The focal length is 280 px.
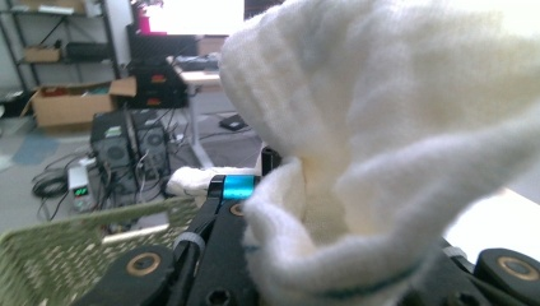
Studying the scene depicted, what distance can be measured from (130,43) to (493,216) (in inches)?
115.49

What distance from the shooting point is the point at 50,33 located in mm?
2411

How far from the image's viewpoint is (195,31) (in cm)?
159.0

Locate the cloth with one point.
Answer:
(382, 147)

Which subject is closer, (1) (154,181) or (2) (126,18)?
(1) (154,181)

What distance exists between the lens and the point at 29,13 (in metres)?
2.29

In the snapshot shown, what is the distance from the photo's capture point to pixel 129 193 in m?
1.56

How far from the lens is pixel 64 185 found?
161.7 centimetres

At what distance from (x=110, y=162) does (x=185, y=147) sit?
0.67 m

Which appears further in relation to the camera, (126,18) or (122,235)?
(126,18)

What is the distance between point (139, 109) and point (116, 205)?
1.47 metres

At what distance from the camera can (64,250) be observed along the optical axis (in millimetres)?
332

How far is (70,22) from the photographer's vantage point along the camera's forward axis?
2.43 metres

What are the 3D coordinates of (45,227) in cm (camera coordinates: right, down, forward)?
(-25.5, 8.4, 31.1)

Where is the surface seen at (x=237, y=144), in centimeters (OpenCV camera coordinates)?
(-25.7, -6.5, 217.0)

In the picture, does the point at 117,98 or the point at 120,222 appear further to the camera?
the point at 117,98

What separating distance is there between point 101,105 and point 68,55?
2.319 feet

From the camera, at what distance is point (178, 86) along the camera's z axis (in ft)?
8.83
